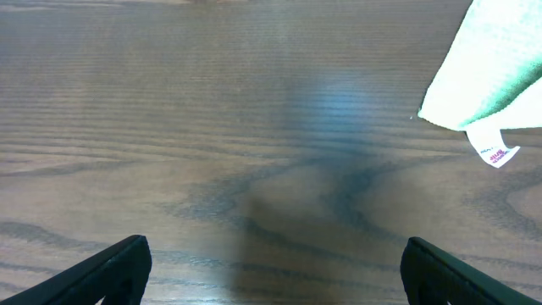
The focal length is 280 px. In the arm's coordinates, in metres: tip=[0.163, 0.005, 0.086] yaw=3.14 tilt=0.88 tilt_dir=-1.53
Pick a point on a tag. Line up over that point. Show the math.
Tag: at (493, 151)
Where the gripper would land: (277, 263)
Offset right in the image ≈ 0.165 m
Offset up in the image ≈ 0.079 m
Image right, in the arm's axes = (cos(yaw), sin(yaw)) = (cos(3.14), sin(3.14)) = (-1.000, 0.002)
Image up, in the arm's axes = (-sin(yaw), cos(yaw)) = (-0.002, -1.000)
Move = offset right · image right + offset up · image up = 0.165 · (-1.000, 0.002) + 0.079 · (-0.002, -1.000) = (-0.165, -0.079) m
Goal = tip + move = (0.163, 0.005) + (-0.165, -0.079) = (-0.002, -0.074) m
Length of the move = √((-0.165)² + (-0.079)²) = 0.183 m
Lined up before the move (within 0.02 m)? 0.183 ≥ 0.02, so no
